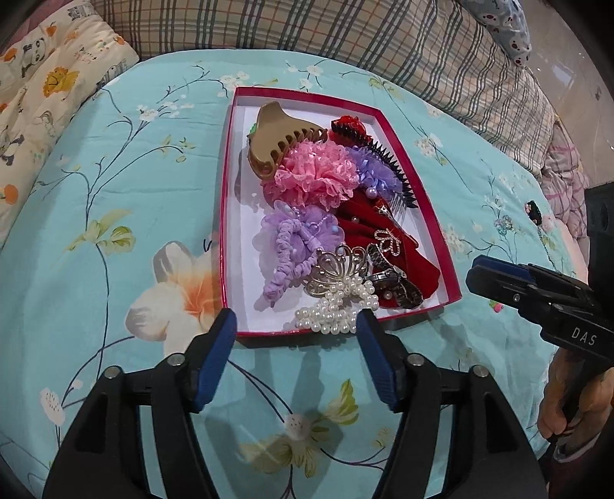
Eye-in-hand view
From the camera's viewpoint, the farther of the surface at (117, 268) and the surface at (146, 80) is the surface at (146, 80).
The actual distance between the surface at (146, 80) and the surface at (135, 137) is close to 13.8 cm.
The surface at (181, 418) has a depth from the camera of 4.8 cm.
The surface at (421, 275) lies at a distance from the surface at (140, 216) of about 25.4 cm.
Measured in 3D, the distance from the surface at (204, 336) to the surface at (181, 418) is 4.3 cm.
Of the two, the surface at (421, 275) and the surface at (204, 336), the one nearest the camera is the surface at (204, 336).
